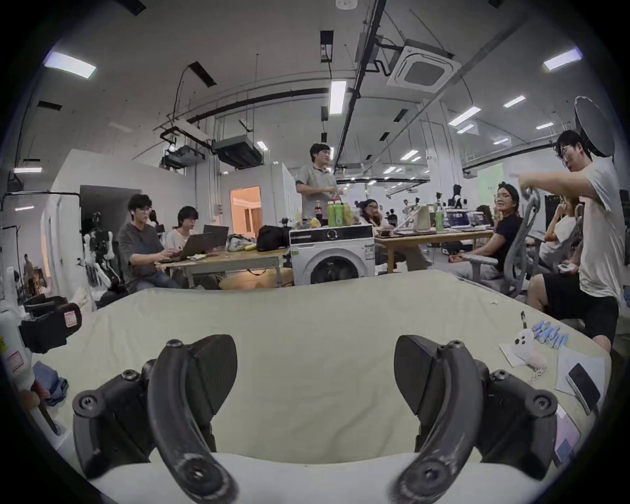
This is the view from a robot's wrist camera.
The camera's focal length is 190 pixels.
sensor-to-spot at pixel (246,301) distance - 0.79 metres
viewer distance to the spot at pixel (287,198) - 6.40 metres
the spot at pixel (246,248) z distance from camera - 1.27 metres
